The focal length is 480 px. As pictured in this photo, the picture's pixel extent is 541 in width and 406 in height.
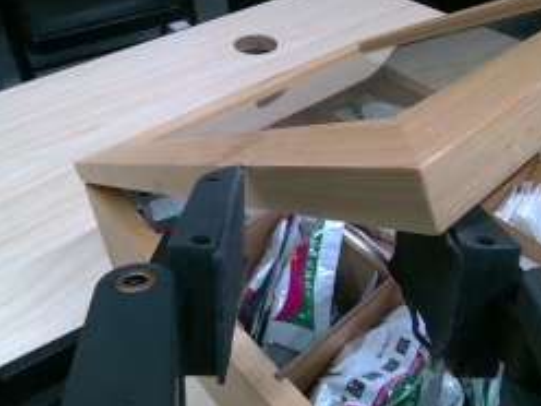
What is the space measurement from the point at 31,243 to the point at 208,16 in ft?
5.928

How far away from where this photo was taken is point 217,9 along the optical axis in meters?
1.987

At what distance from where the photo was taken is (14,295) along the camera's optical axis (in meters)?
0.295

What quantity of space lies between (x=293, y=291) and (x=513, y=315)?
0.494ft

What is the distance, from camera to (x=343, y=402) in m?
0.174

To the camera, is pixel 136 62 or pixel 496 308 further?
pixel 136 62

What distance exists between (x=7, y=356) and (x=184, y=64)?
1.089ft

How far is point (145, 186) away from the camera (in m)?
0.201

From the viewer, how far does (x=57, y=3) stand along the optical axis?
3.633 feet

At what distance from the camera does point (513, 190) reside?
0.270 metres

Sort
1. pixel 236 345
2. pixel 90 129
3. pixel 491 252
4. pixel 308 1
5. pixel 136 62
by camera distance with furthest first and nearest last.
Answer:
pixel 308 1 → pixel 136 62 → pixel 90 129 → pixel 236 345 → pixel 491 252

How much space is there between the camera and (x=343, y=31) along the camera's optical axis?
0.558 meters

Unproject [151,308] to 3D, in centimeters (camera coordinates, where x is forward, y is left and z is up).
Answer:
(6.5, 1.6, -1.4)

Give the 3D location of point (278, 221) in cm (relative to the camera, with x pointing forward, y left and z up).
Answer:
(24.9, -0.4, -1.0)

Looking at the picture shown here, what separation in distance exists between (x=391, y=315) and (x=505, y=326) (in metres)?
0.144

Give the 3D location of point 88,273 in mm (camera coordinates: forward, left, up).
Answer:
(307, 116, -45)

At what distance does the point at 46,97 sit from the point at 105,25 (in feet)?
2.374

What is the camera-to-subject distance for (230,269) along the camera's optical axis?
8.3cm

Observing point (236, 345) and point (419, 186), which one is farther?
point (236, 345)

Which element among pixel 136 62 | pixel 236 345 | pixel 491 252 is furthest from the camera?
pixel 136 62

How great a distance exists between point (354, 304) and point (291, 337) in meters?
0.046

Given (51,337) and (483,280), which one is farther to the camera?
(51,337)

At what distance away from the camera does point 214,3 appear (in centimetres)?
203.7
